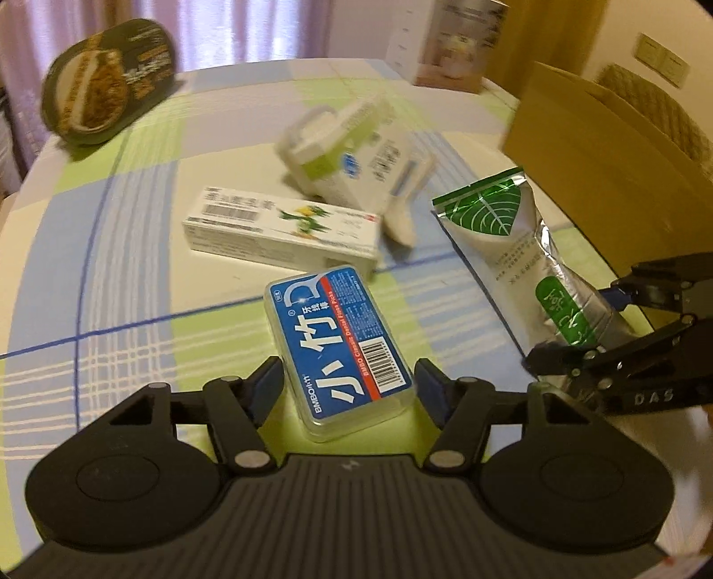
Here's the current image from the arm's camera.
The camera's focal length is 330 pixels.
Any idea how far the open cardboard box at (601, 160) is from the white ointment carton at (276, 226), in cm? 30.4 cm
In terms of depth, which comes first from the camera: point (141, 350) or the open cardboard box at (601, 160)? point (141, 350)
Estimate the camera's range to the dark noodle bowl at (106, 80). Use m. 0.241 m
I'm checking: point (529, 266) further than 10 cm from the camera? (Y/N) Y
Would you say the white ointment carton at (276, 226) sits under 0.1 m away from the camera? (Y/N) N
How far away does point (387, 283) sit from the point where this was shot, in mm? 219 mm
